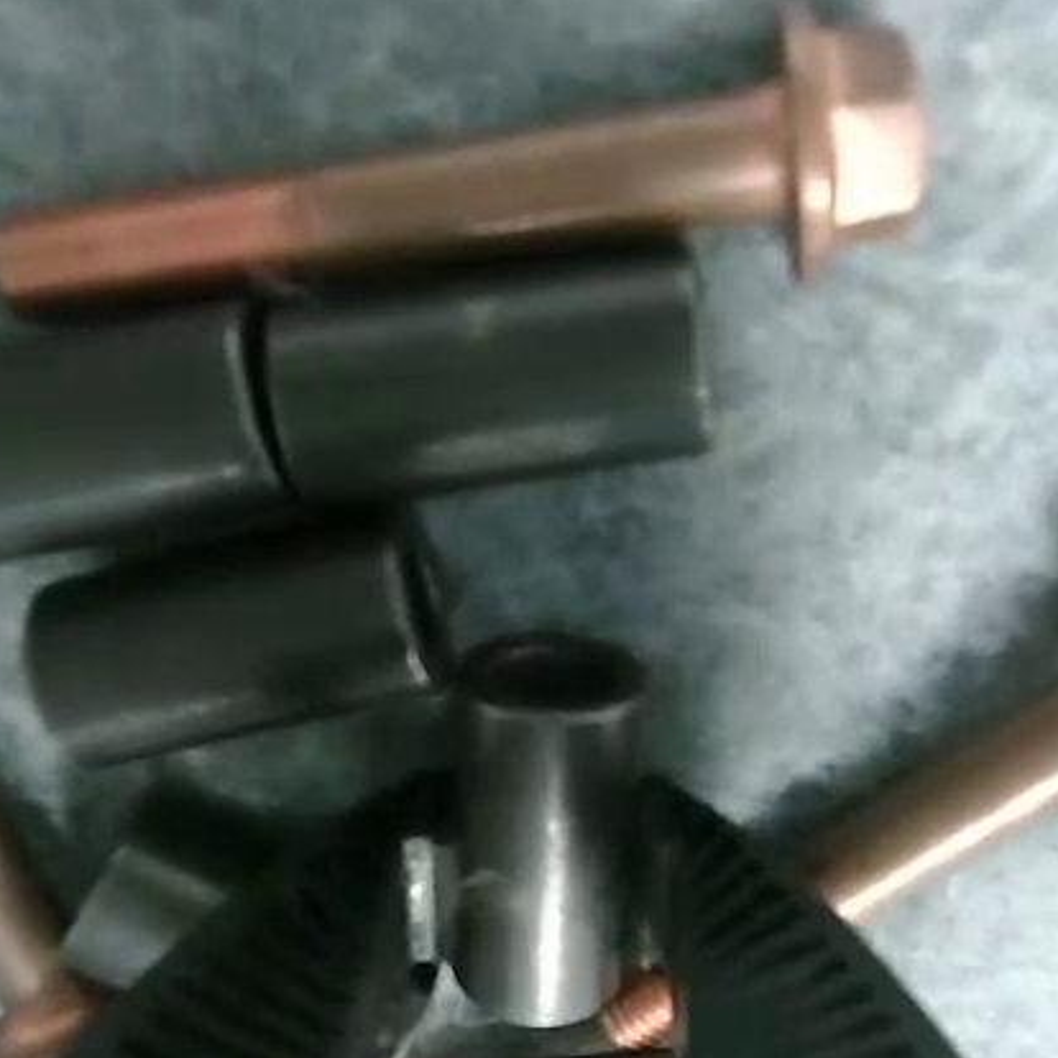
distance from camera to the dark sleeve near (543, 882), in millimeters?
Roughly 101 mm
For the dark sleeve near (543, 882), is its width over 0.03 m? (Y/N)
N
